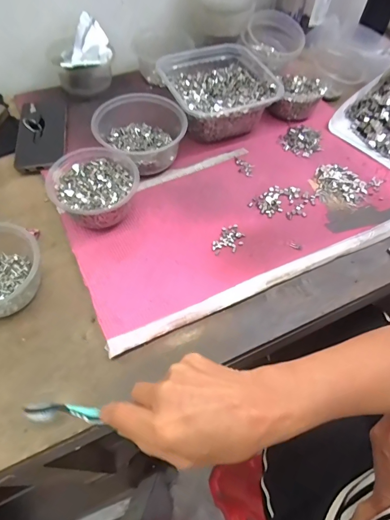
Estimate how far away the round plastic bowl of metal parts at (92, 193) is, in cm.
47.2
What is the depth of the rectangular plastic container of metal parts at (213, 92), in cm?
58.9
